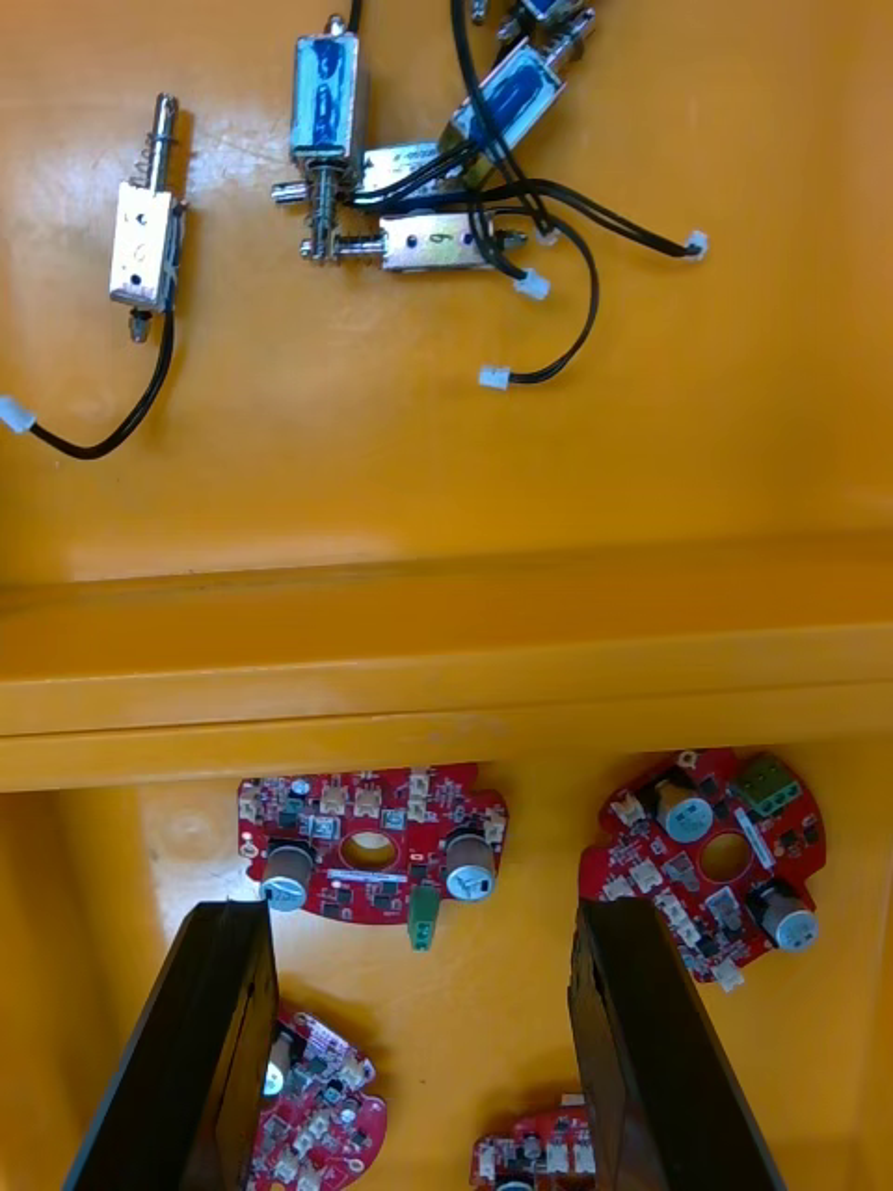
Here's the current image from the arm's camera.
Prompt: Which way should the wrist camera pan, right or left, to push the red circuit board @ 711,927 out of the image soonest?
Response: left

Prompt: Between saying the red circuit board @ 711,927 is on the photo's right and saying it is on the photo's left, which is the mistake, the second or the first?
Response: the second

